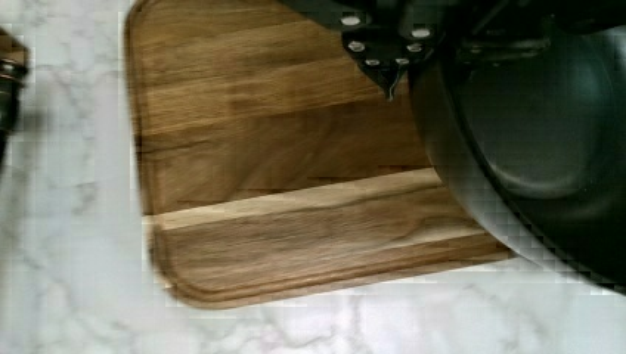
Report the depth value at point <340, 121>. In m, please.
0.415 metres
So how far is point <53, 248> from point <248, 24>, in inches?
10.7 inches
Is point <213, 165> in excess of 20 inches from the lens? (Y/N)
N
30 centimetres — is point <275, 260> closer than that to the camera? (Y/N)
N
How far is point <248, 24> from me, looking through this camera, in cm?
43.4 centimetres
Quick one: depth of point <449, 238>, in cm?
39.5 centimetres
